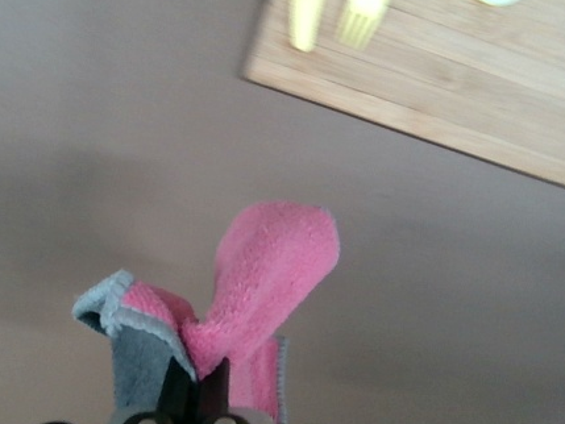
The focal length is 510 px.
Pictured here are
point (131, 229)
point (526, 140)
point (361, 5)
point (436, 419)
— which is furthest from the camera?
point (436, 419)

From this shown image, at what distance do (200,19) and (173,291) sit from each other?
22.7cm

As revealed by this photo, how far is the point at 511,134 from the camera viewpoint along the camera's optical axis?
17.69 inches

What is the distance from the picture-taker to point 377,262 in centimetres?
46.5

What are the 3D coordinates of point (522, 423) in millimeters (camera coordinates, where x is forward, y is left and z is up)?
(527, -235, -209)

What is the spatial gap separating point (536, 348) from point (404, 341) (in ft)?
0.430

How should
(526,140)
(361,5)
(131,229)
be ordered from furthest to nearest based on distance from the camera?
(526,140) > (131,229) > (361,5)

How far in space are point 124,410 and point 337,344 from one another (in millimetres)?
361

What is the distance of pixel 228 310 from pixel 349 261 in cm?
31.8

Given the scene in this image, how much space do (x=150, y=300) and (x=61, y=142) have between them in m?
0.299

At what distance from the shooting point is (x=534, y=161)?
0.461 meters

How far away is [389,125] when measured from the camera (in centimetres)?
42.9

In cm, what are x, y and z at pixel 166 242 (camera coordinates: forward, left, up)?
(42.8, 9.9, -2.6)

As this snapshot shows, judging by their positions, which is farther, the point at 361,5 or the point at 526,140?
the point at 526,140

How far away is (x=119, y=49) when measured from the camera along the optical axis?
39.0 cm

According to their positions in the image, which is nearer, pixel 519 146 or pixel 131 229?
pixel 131 229

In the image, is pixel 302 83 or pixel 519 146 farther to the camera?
pixel 519 146

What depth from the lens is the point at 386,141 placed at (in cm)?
44.3

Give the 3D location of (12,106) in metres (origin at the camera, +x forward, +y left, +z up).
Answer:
(0.384, 0.214, 0.084)

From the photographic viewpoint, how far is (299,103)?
0.423 m

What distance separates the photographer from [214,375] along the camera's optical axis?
147mm

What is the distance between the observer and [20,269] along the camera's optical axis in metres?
0.412

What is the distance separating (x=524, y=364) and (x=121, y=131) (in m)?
0.433
